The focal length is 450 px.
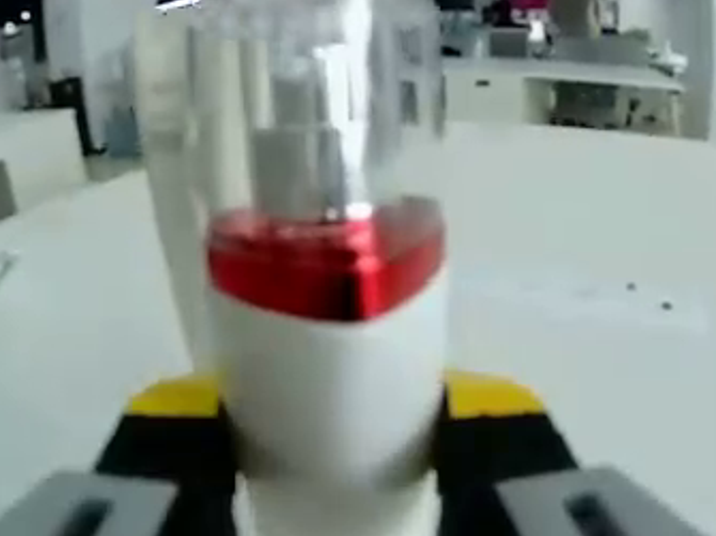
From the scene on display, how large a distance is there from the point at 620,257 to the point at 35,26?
5901 mm

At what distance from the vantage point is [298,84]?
0.062 meters

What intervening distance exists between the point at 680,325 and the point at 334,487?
252mm

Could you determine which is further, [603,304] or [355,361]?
[603,304]

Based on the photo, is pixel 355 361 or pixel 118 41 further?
pixel 118 41

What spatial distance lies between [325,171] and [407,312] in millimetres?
29

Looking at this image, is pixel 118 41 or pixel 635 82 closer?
pixel 635 82

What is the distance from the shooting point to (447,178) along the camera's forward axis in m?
0.520

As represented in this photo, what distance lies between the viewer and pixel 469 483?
7.5cm

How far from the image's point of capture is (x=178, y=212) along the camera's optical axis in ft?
0.437

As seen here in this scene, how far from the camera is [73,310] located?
11.38 inches

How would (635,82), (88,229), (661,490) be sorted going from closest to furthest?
(661,490) < (88,229) < (635,82)

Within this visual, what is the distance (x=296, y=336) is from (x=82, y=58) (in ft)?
15.555

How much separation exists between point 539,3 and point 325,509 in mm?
5107

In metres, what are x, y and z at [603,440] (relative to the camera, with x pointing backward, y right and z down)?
(-0.174, 0.111, 0.085)

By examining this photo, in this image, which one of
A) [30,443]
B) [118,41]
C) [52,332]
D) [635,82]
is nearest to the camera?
[30,443]

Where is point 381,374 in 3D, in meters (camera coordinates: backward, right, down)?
(-0.080, 0.004, 0.020)

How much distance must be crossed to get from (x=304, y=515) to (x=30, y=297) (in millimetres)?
328

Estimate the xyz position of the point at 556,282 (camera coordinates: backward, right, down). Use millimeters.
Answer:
(-296, 140, 15)

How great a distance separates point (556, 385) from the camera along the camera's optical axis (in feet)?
0.694

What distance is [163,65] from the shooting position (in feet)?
0.372

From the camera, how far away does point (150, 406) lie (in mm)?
93

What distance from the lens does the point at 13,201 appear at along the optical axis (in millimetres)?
1515
